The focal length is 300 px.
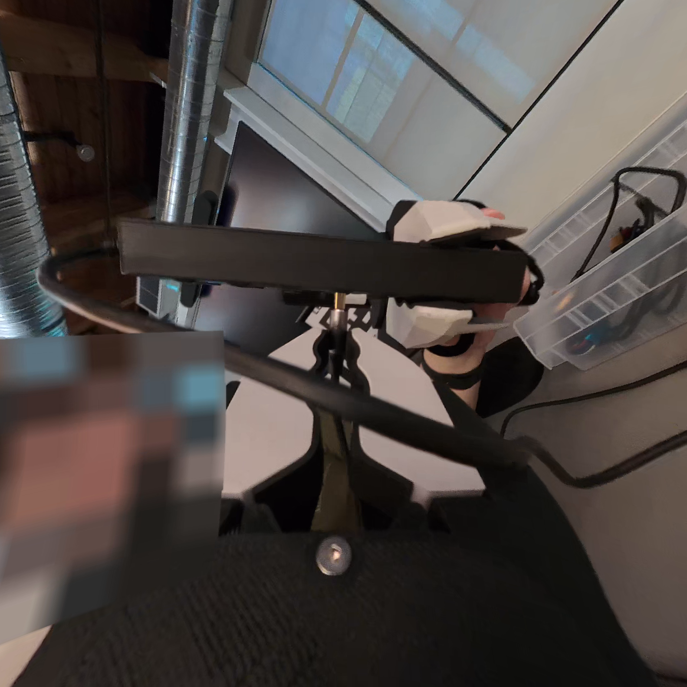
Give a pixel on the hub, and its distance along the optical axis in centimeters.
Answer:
(310, 260), 12.4 centimeters

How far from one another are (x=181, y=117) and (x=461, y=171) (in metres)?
2.195

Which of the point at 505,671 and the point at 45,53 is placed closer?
the point at 505,671

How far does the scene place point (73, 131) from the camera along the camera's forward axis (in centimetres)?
232.9

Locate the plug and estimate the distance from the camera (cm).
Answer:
(338, 318), 13.4 cm

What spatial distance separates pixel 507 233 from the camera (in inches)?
6.14

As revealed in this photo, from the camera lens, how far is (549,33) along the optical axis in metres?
1.907

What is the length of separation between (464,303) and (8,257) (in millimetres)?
2719

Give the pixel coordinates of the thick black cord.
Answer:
(368,407)

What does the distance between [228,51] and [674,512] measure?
3.609 m

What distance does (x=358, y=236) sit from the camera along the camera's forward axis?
1473mm

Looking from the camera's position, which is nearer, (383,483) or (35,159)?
(383,483)

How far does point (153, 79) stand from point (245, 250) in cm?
319.8

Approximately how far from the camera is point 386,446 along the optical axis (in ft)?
0.242

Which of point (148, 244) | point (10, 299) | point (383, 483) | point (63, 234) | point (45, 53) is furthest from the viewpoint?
point (63, 234)

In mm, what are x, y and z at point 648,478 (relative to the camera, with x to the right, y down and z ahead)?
(225, 100, 223)

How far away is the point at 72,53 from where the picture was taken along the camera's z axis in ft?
5.914

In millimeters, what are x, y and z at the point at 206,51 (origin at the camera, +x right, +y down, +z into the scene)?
(-903, -1925, 1988)

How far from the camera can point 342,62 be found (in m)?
2.351

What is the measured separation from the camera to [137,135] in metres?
2.750

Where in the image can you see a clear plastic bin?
(599, 299)
